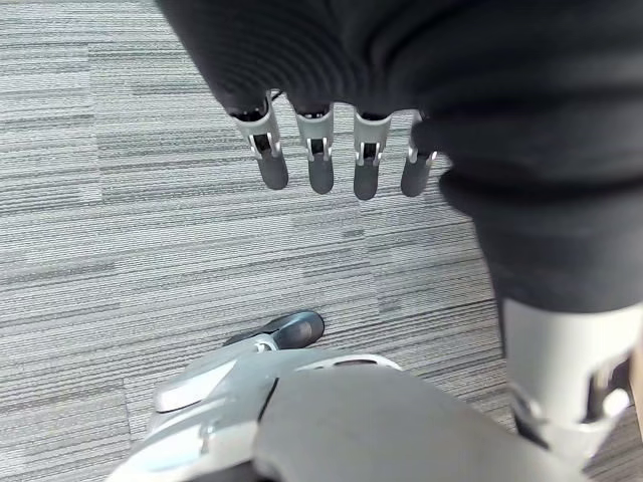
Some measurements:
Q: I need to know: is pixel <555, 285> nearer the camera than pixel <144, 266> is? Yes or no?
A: yes
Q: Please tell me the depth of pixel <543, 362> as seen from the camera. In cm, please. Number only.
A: 6.4
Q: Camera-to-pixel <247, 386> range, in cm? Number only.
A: 13.7
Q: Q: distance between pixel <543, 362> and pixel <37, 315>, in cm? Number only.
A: 69.7
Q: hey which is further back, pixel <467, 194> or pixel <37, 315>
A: pixel <37, 315>
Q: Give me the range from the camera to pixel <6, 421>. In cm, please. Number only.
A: 50.6
